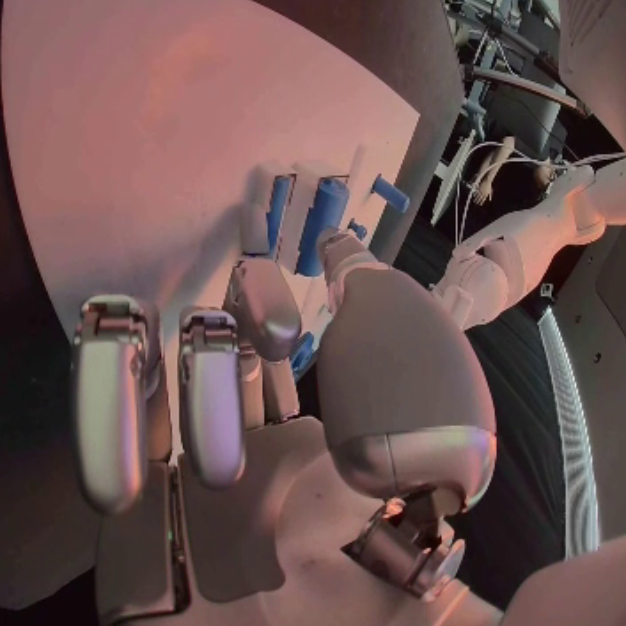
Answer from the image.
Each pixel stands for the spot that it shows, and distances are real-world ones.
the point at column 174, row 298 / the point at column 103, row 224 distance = 57 millimetres
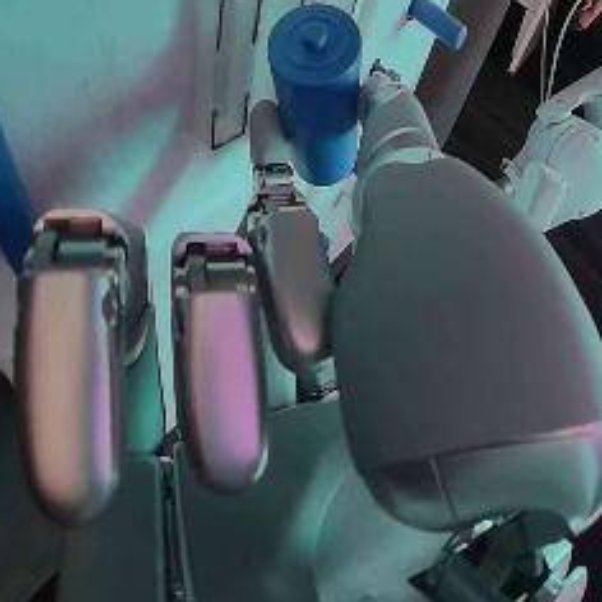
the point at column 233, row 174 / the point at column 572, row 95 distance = 365 millimetres
